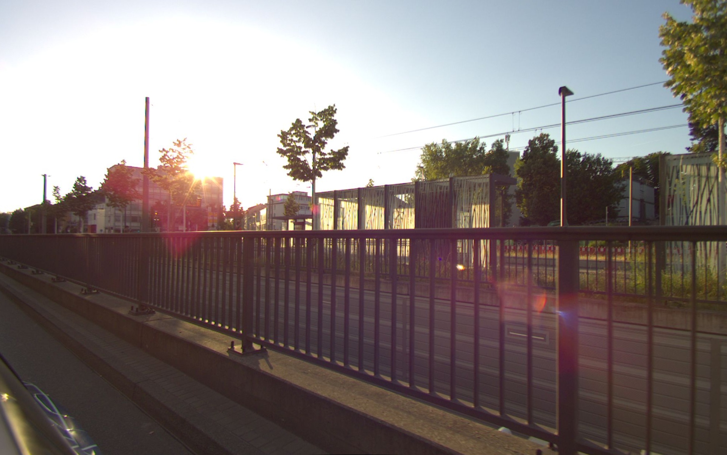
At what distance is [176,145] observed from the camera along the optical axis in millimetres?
19489

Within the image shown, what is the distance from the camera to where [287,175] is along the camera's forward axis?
1340cm

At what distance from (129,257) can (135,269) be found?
0.33m

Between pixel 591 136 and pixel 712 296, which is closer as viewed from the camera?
pixel 712 296

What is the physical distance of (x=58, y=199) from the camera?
39.2 metres

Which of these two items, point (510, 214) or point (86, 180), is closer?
point (510, 214)

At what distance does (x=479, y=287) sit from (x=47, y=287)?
346 inches

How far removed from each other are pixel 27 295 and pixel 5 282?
3579 mm

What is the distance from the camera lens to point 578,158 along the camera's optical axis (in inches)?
2188

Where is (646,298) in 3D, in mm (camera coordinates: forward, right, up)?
(6019, 4596, -1115)

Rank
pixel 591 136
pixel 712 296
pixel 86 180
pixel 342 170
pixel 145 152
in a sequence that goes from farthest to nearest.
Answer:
pixel 86 180
pixel 145 152
pixel 591 136
pixel 342 170
pixel 712 296

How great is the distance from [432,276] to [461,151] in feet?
221

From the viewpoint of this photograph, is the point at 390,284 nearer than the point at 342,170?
Yes

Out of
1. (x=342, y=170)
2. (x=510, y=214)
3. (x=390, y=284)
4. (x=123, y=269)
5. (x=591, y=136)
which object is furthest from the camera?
(x=591, y=136)

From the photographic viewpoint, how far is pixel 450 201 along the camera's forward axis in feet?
36.4

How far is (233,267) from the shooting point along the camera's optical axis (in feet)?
43.0

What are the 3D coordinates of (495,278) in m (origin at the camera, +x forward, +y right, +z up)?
(8.00, 2.91, -1.08)

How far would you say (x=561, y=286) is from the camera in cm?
785

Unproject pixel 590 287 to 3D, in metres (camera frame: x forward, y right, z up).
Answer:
(6.56, 4.04, -1.04)

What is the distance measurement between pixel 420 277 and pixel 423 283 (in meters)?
0.19

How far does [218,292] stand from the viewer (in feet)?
44.1

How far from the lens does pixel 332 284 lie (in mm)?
9798

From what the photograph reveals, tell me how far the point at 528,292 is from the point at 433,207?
5029 millimetres
